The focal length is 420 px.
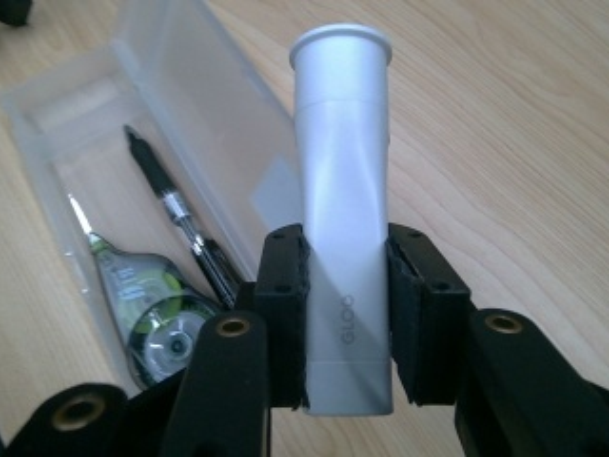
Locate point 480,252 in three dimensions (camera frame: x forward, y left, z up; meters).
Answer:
(0.217, -0.093, -0.013)

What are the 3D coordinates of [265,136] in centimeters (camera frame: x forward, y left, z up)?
(24.5, 2.3, 5.5)

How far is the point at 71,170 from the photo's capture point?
24.1cm

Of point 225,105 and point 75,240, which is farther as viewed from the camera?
point 225,105

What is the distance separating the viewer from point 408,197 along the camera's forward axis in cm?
22.9

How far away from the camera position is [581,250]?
0.216m

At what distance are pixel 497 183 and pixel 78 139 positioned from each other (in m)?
0.246

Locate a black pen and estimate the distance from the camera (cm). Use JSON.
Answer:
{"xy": [176, 218], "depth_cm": 21.9}

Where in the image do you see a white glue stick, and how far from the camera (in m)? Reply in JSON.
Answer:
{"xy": [343, 229], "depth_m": 0.091}

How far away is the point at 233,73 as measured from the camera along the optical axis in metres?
0.263

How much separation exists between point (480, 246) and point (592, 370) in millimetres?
77

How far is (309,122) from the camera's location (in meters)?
0.098

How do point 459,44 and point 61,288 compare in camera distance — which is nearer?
point 61,288

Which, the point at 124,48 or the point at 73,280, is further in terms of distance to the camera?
the point at 124,48

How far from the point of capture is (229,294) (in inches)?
8.06

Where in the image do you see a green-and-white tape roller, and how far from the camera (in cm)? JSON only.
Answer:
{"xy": [143, 305], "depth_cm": 19.3}

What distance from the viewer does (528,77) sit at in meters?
0.256

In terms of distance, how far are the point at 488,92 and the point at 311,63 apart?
0.194 metres

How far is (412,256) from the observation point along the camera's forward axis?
0.276ft

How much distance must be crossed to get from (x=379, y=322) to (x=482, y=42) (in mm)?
249
